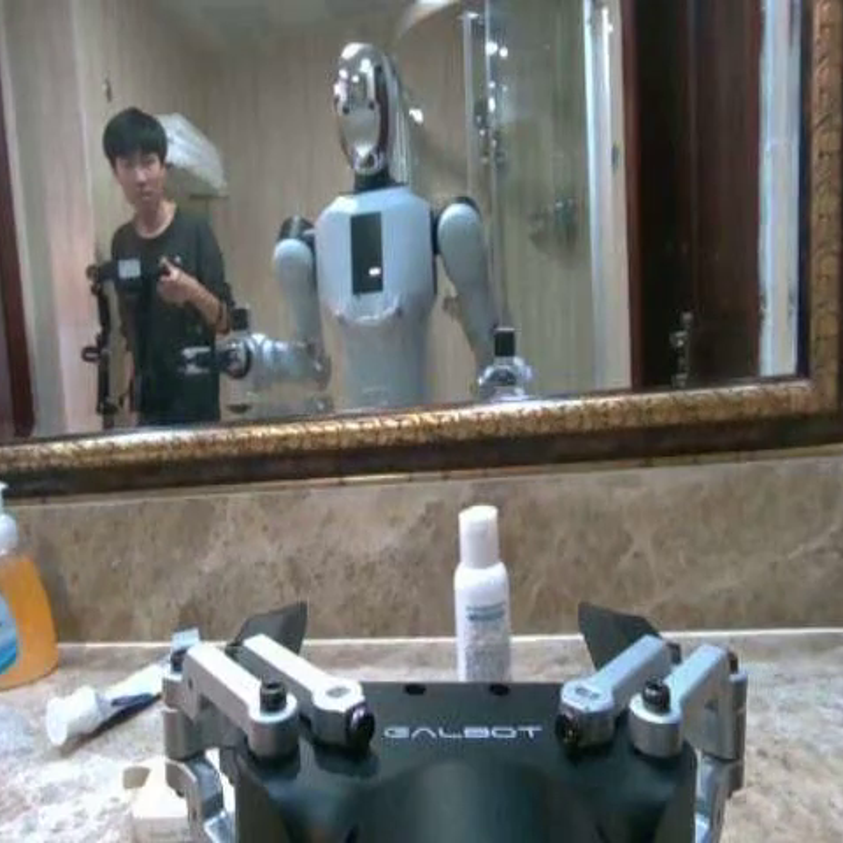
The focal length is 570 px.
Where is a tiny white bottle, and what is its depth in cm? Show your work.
Location: (482, 596)
Opposite edges: (453, 592), (510, 592)
Size in pixels = 510 - 453 = 57 px
Physical size ≈ 3.8 cm
Distance = focal length · physical size / size in pixels = 570 · 3.8 / 57 = 38.0 cm
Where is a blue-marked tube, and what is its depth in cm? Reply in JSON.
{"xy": [104, 708], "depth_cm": 48.3}
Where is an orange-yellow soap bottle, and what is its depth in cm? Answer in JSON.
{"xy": [4, 599], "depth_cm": 56.8}
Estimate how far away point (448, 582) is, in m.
0.575
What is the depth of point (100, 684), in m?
0.565
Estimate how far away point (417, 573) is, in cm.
58.0
